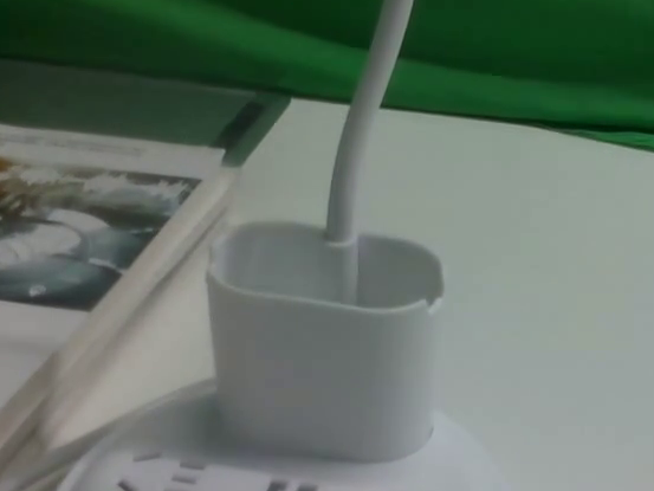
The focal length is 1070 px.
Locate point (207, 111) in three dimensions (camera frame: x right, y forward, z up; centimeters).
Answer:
(-6.4, 60.5, 7.3)

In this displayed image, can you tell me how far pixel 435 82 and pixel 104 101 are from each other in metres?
0.183

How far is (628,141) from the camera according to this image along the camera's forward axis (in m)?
0.585

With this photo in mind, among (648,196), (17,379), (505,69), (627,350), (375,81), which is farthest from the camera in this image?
(505,69)

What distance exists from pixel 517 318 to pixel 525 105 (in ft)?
0.684

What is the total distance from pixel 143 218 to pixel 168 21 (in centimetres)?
21.9

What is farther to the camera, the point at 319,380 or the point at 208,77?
the point at 208,77

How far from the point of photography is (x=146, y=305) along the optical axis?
0.448m

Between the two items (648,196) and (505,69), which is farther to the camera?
(505,69)

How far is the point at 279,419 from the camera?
12.78 inches

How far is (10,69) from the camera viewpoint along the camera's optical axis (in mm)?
647

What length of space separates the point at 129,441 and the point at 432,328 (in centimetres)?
10.1

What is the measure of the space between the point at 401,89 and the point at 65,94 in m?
0.184

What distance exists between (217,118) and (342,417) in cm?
31.0

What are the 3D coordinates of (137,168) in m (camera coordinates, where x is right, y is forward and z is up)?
(-0.079, 0.471, 0.032)

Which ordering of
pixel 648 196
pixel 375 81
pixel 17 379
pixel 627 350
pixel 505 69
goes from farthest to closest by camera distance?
pixel 505 69, pixel 648 196, pixel 627 350, pixel 17 379, pixel 375 81

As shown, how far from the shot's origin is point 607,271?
47.3 cm

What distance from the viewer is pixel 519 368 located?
41.3cm

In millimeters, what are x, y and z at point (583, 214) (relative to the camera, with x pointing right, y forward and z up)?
(125, 516, 16)

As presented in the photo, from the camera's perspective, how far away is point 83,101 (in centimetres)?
61.2

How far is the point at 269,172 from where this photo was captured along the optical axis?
55.6 cm

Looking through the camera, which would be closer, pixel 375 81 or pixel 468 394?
pixel 375 81

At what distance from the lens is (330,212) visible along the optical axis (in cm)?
31.1
